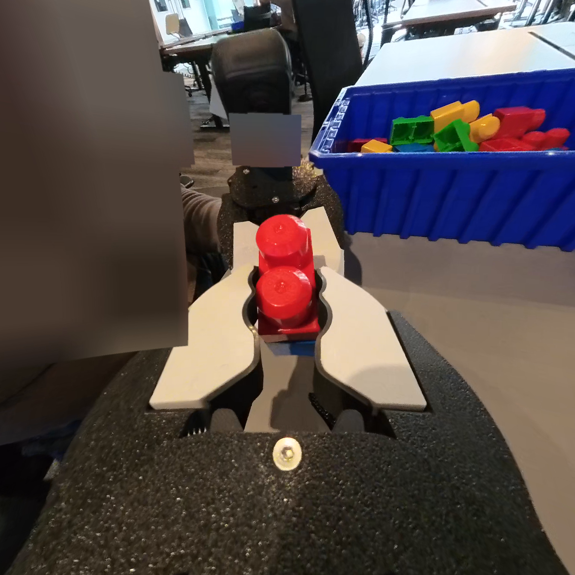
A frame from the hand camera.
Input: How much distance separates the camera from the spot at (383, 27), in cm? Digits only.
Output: 219.0
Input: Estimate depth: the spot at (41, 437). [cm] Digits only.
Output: 28.7
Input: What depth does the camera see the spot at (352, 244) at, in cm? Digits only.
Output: 30.3
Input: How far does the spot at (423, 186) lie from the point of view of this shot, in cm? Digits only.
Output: 24.5
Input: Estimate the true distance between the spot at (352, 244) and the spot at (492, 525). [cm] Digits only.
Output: 28.3
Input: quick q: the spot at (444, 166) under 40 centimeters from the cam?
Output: yes
